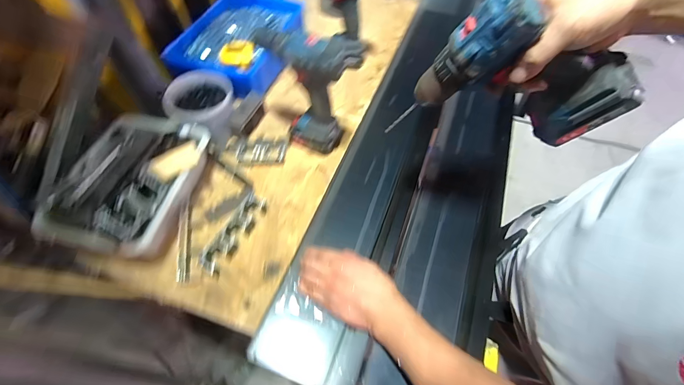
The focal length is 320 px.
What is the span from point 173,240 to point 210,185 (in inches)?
4.52

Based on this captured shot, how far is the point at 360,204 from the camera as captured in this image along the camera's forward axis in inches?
23.76

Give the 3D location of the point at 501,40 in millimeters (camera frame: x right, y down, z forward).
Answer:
(149, -143, 303)

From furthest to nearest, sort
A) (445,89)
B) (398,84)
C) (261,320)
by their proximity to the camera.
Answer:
(398,84) > (261,320) > (445,89)

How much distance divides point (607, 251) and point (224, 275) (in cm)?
46.7

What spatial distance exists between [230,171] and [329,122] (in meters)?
0.209

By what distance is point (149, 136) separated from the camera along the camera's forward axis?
1.880ft

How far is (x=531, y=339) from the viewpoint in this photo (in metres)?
0.369

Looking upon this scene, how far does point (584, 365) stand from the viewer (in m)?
0.281

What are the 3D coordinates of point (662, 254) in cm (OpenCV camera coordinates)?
(22.8, 4.4, 23.0)

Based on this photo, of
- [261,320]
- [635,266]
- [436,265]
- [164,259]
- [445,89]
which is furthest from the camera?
[436,265]

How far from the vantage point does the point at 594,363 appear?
270 mm

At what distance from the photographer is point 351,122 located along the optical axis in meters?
0.696

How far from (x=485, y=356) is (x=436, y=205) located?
253 mm

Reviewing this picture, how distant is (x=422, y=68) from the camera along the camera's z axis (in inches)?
31.43

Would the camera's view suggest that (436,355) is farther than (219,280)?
No

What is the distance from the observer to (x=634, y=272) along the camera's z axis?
0.247 meters

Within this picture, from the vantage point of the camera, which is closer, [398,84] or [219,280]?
[219,280]

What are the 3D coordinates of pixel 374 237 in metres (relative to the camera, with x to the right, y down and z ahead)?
(0.060, 0.082, 0.586)

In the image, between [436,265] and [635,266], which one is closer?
[635,266]

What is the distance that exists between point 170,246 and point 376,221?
354mm

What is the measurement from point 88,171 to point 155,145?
0.340 feet

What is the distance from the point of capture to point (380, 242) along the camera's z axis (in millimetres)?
586
